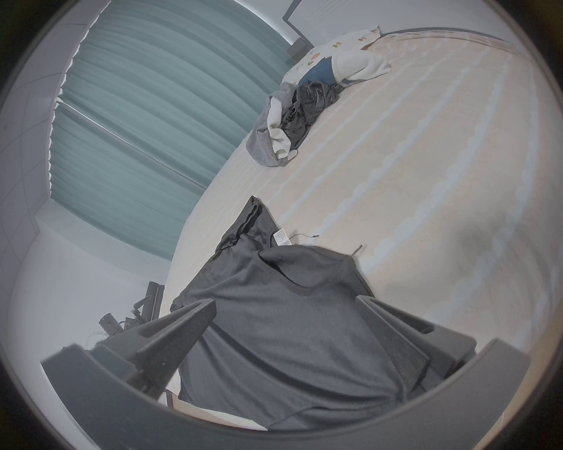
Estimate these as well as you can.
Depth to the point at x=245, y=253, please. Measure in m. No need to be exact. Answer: 0.29m
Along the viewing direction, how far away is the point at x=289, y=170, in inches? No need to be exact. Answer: 13in
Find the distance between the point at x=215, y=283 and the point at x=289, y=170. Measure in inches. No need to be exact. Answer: 13in
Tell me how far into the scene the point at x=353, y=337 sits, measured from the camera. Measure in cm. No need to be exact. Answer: 11cm
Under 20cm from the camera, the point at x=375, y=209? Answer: Yes
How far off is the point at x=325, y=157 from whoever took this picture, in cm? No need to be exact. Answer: 26cm
